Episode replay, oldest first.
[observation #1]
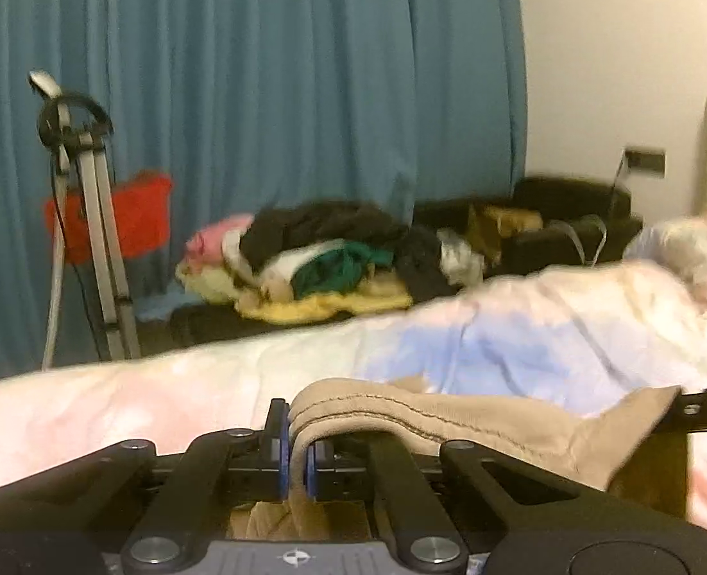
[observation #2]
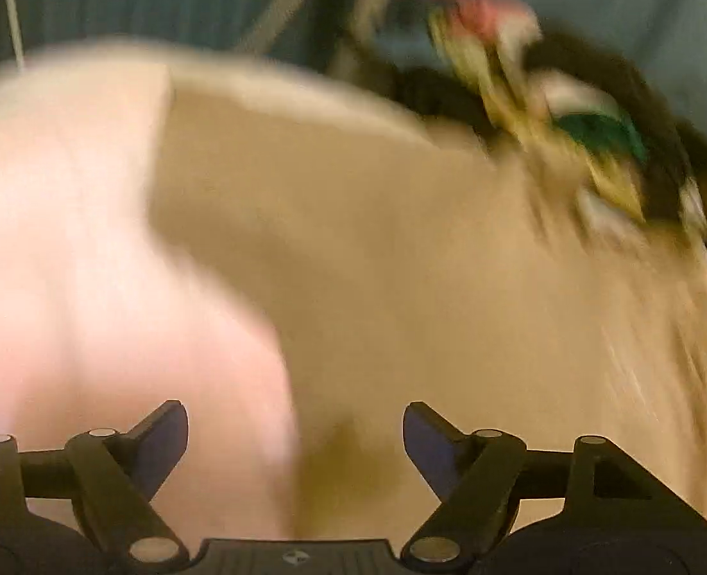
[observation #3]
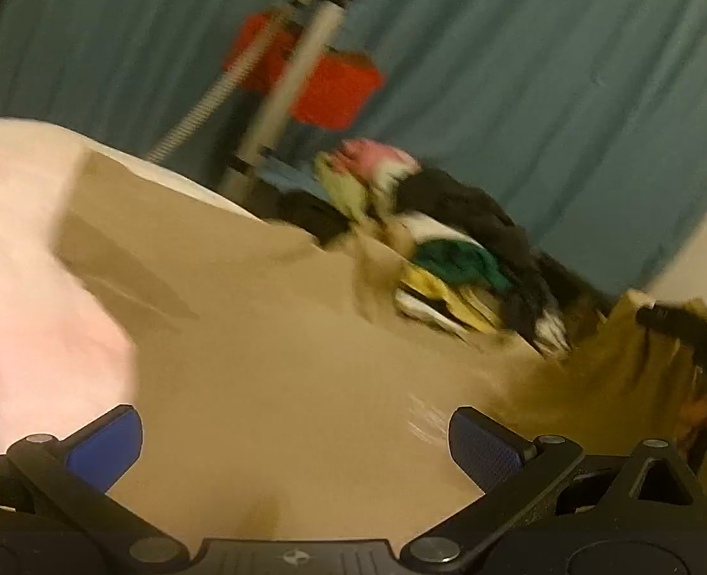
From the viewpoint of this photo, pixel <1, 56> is 119.4 cm away.
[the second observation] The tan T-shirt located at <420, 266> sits 26.8 cm from the camera.
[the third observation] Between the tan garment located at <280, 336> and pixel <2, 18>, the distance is 169.0 cm.
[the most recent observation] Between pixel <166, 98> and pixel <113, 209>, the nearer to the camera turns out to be pixel <113, 209>.
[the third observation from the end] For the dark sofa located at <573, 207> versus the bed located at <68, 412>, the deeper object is the dark sofa.
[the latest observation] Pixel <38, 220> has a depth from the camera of 30.4 cm.
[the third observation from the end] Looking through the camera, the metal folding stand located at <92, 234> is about 93.0 cm away.
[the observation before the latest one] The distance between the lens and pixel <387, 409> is 21.1 cm.
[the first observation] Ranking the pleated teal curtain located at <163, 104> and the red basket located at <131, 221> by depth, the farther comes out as the pleated teal curtain.
